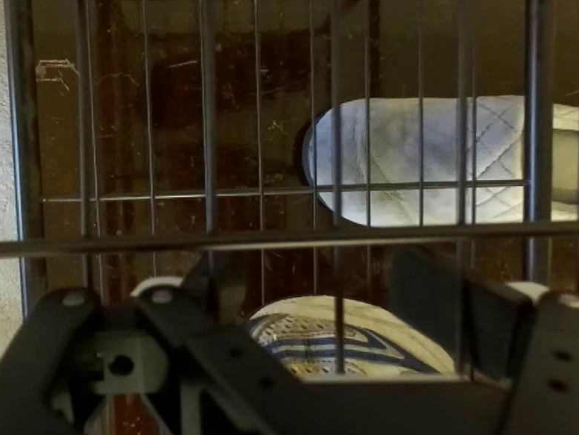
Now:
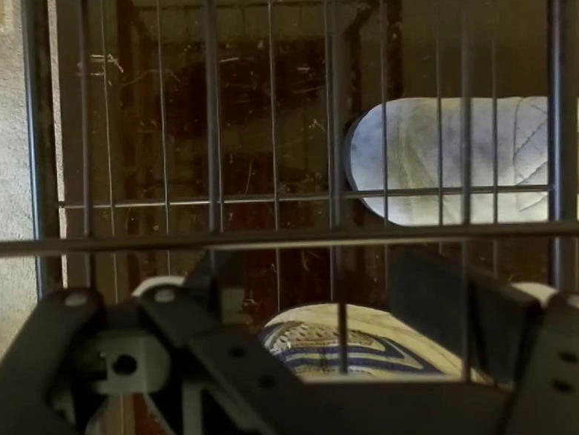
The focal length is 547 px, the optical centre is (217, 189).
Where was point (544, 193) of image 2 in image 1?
[496, 191]
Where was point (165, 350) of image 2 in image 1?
on the gripper
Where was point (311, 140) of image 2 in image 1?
[271, 142]
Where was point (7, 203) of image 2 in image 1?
out of view
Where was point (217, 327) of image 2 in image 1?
on the gripper
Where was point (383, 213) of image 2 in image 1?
[339, 212]
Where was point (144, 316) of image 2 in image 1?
on the gripper
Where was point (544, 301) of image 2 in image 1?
on the gripper
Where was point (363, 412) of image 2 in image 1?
on the gripper
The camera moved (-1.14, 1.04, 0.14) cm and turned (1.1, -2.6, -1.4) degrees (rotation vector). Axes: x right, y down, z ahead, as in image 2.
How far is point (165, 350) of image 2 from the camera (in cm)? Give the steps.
Same point in image 1: it moves with the camera, so can't triangulate
Depth ≈ 10.9 cm
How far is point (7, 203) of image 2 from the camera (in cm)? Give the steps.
Same point in image 1: out of view, so can't triangulate
Depth ≈ 121.7 cm
